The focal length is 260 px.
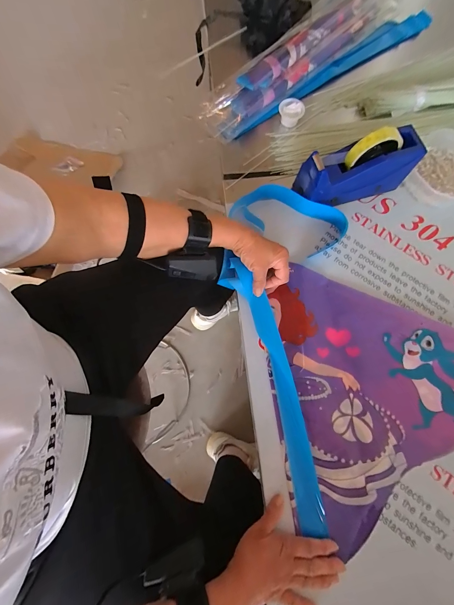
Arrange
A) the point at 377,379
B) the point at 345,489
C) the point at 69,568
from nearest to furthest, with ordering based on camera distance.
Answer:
the point at 69,568, the point at 345,489, the point at 377,379

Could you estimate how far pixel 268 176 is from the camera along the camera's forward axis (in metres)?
0.532

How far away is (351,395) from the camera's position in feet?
1.403

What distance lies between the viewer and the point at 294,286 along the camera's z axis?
1.499ft

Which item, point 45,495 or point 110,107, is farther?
point 110,107

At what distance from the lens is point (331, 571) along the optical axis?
1.162 ft

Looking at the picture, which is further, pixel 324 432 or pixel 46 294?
pixel 324 432

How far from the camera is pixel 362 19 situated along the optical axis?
1.998 ft

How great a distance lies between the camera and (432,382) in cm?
43.1

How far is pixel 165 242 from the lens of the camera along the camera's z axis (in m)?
0.341

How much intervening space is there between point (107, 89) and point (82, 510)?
147.0 centimetres

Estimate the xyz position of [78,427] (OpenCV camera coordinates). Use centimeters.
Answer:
(-17.9, 15.0, 30.8)

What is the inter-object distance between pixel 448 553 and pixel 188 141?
1.344 m

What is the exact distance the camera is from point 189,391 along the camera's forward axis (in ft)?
2.778

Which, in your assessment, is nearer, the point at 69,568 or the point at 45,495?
the point at 45,495

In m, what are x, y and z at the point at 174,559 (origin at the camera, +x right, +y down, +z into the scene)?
(-0.066, 0.319, 0.318)

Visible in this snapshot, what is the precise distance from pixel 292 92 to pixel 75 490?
2.625 feet

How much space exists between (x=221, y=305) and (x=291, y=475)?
1.585 ft

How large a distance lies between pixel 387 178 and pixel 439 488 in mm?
523

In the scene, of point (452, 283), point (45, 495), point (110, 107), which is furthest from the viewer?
point (110, 107)

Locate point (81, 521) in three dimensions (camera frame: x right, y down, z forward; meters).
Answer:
(-0.183, 0.276, 0.322)

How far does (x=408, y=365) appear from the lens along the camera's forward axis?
438 millimetres

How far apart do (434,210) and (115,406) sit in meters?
0.663
